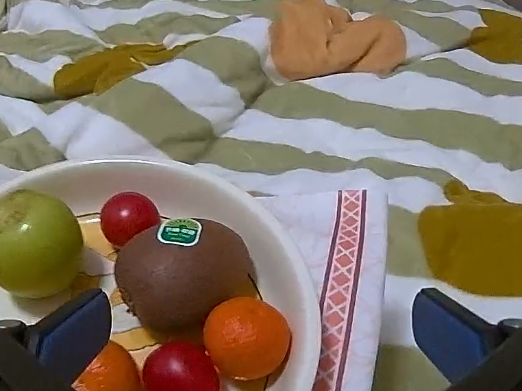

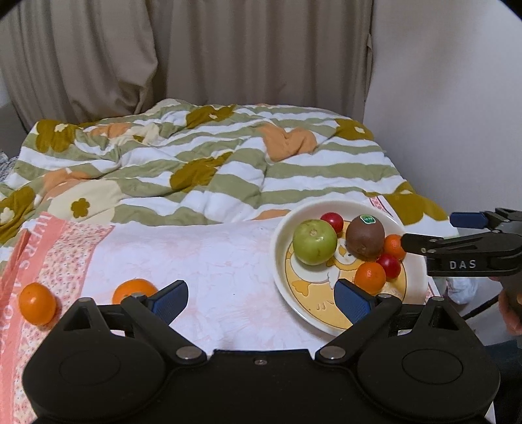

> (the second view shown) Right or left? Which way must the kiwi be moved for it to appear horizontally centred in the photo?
Left
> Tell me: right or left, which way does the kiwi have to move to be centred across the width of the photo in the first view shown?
Right
